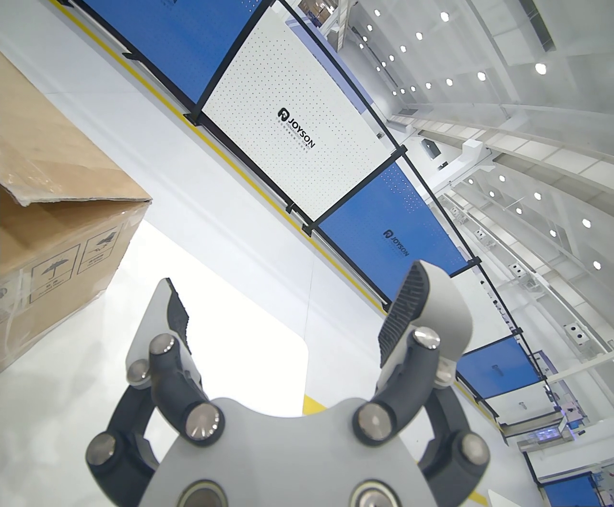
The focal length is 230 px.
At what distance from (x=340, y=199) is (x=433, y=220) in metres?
0.987

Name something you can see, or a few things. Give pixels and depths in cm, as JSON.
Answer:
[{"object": "blue panel", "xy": [398, 230], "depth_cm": 234.9}, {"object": "white perforated panel", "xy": [298, 119], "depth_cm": 170.6}]

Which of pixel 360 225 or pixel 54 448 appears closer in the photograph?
pixel 54 448

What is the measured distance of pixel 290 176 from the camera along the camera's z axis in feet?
6.479

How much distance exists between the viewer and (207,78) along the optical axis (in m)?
1.650

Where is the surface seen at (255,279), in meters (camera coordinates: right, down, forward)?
(-0.274, 0.159, 1.464)

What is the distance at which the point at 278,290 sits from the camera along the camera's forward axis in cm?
155.8

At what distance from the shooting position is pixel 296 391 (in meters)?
0.397

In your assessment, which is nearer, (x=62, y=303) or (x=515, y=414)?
(x=62, y=303)

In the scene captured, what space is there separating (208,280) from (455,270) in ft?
9.242

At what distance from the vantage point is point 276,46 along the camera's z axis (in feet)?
4.785

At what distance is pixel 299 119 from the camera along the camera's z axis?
5.592 ft

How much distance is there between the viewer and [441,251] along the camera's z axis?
7.855ft

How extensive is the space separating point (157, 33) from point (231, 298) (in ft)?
7.317

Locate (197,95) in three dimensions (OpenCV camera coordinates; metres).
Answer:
(-0.791, -1.244, 1.731)

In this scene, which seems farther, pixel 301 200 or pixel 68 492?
pixel 301 200

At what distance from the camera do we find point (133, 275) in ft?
1.033

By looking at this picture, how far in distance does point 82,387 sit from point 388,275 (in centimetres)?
275.6
